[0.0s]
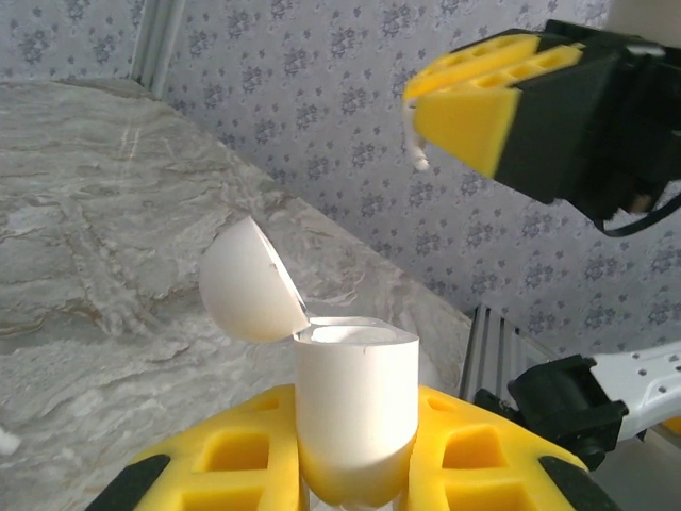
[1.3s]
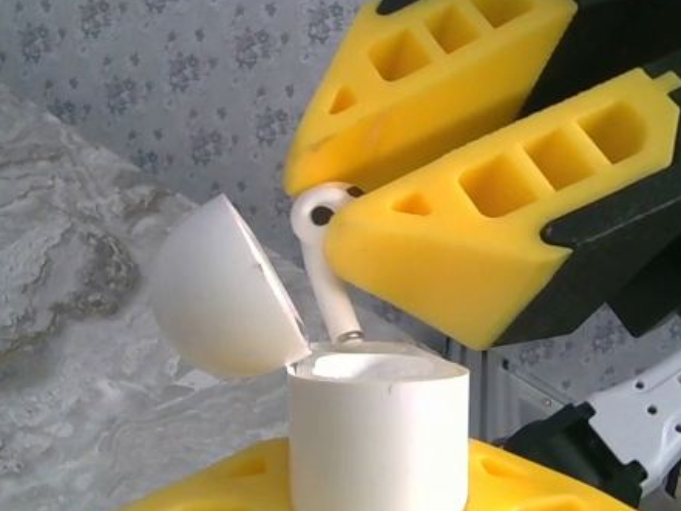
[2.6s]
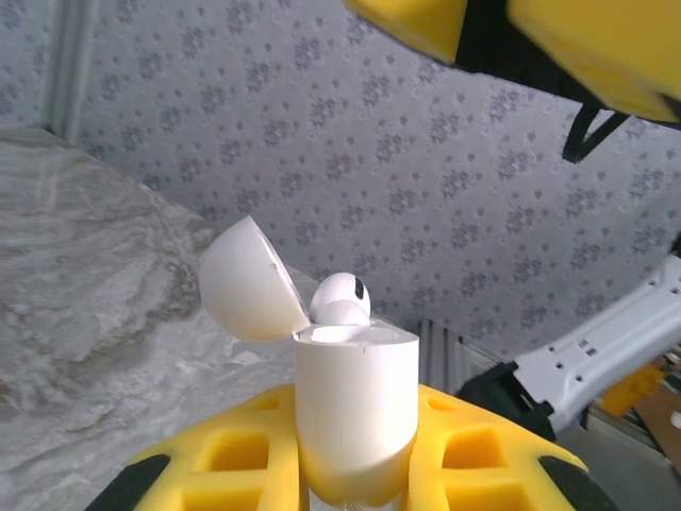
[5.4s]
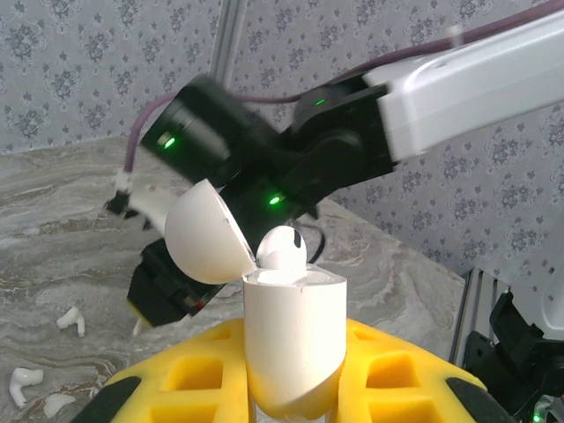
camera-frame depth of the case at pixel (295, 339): 62 millimeters.
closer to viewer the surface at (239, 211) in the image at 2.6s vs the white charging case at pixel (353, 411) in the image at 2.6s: The white charging case at pixel (353, 411) in the image at 2.6s.
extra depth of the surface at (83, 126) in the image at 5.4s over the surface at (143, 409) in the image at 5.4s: 600 millimeters.
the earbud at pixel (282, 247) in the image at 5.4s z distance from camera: 86 millimeters.
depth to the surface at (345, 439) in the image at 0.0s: 62 millimeters.
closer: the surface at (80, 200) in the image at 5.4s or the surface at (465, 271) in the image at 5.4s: The surface at (80, 200) in the image at 5.4s.
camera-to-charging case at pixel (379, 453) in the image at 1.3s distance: 62 millimeters.
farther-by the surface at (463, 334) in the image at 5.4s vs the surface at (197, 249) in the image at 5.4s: 317 millimeters.
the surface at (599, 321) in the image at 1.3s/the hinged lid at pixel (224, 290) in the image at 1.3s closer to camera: The hinged lid at pixel (224, 290) in the image at 1.3s.
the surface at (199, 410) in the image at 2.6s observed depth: 390 millimeters.
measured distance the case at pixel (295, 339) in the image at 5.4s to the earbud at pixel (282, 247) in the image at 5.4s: 28 millimeters.
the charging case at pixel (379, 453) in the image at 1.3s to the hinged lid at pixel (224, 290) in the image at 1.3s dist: 23 millimeters.
